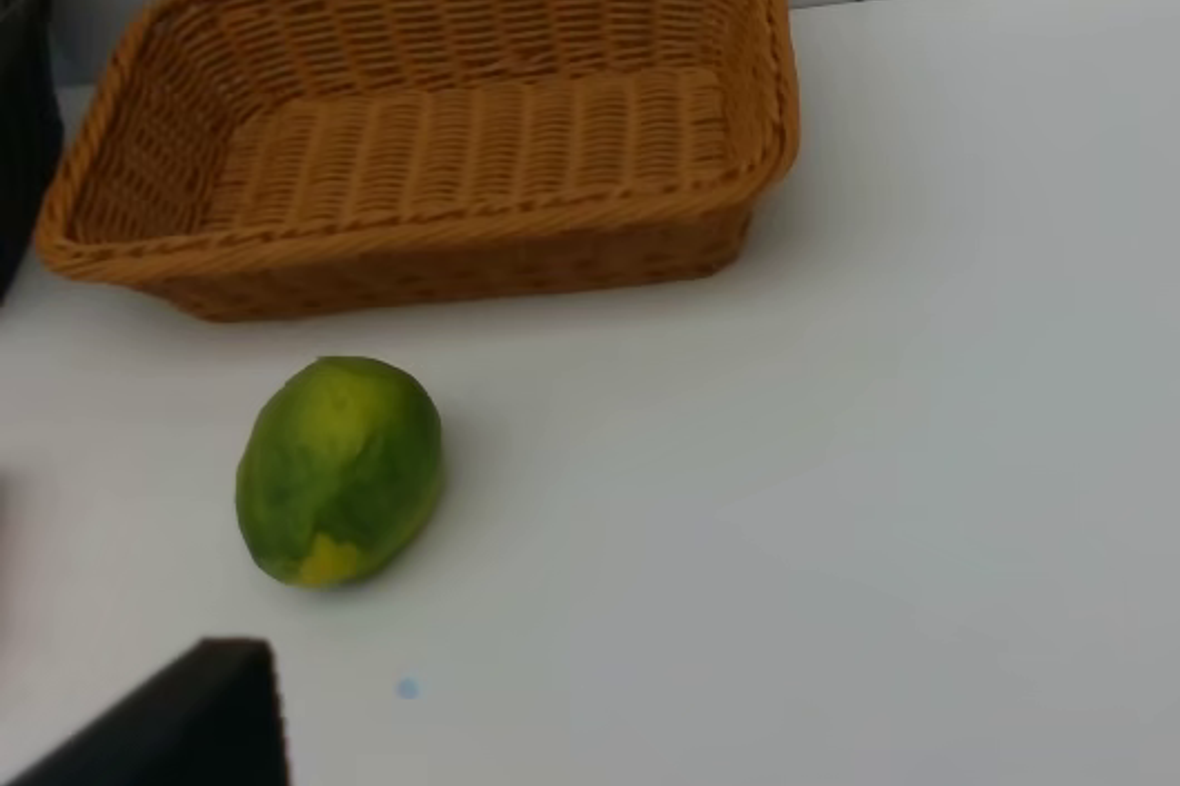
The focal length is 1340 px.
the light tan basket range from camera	62.0 cm
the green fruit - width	6.5 cm
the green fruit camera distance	43.3 cm
